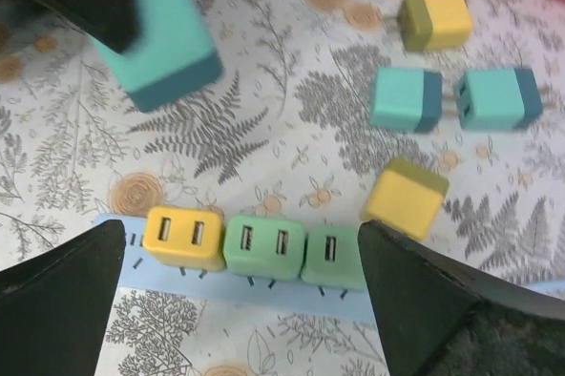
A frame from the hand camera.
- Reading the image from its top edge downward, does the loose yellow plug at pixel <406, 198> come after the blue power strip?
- No
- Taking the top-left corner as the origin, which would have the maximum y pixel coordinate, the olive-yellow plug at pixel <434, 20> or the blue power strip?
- The blue power strip
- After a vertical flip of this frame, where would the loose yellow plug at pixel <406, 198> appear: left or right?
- Right
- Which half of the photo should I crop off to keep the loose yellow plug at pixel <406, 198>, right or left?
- Left
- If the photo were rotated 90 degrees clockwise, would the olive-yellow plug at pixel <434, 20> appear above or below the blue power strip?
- Below
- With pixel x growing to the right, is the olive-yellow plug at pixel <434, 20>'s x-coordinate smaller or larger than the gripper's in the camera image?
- Larger
